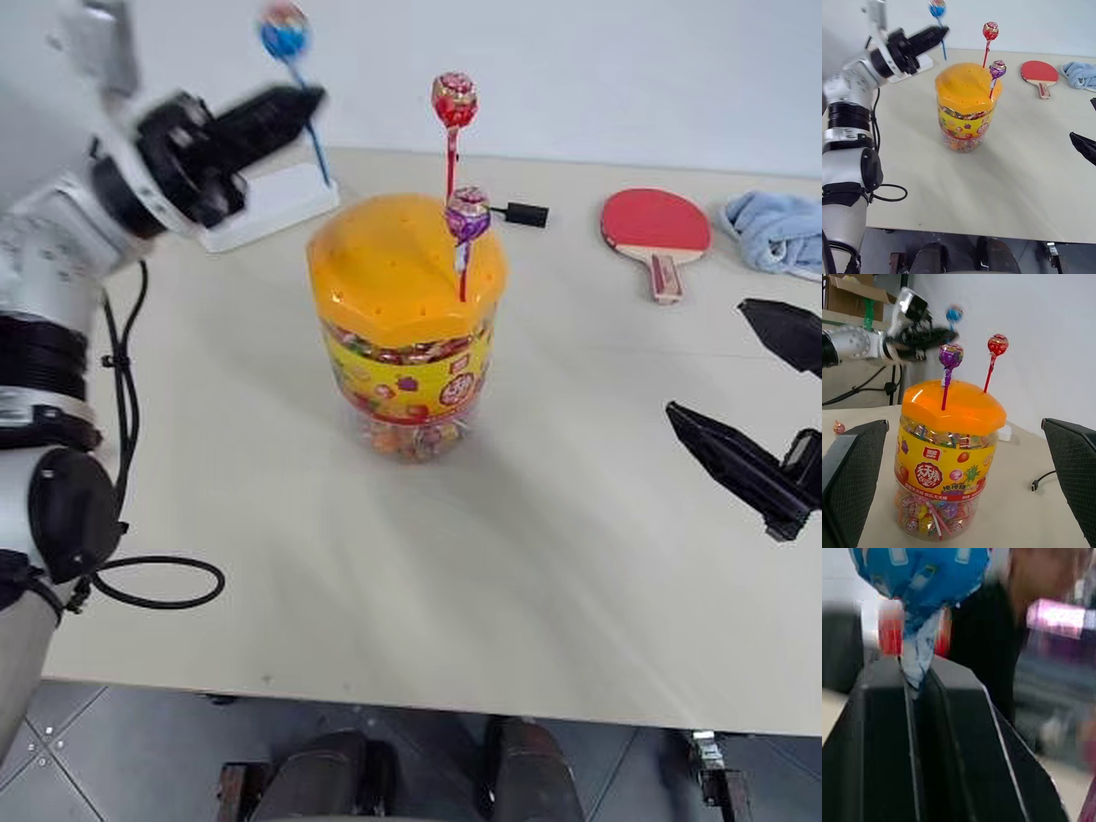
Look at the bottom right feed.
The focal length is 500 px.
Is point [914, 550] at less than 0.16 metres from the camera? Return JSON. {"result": true}
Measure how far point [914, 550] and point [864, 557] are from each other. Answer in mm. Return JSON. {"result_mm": 11}
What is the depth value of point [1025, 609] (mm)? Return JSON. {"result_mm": 1077}
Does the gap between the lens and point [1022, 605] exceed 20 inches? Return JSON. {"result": true}
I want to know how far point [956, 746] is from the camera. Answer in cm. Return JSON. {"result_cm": 6.8}
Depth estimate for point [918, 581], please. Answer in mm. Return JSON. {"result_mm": 85}
